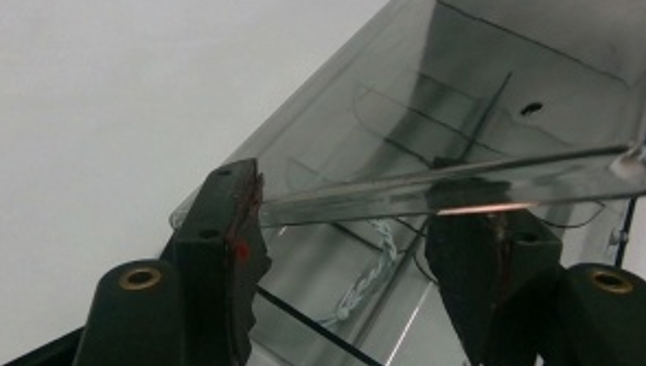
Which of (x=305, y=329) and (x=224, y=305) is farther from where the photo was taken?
(x=305, y=329)

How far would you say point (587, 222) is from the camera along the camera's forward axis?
22.1 centimetres

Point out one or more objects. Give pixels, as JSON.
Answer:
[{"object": "lid", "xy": [495, 86]}]

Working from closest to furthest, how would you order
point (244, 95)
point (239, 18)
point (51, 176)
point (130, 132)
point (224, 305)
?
point (224, 305), point (51, 176), point (130, 132), point (244, 95), point (239, 18)

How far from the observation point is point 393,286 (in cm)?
19.3

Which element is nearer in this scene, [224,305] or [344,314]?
[224,305]

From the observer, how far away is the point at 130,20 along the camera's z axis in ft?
0.915

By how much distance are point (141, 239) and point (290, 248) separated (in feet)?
0.201

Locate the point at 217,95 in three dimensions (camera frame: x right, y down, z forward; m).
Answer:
(-0.056, -0.046, 0.249)

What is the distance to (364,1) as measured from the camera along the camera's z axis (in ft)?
1.053

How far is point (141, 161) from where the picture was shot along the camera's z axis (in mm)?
217

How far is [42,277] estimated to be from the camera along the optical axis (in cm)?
17.7

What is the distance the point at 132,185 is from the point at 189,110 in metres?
0.052

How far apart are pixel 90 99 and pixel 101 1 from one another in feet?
0.291

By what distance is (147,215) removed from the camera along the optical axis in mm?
200

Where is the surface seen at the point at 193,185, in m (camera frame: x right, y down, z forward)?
(-0.058, 0.001, 0.212)

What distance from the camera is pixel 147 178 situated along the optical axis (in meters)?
0.211

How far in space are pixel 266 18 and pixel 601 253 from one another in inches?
8.75
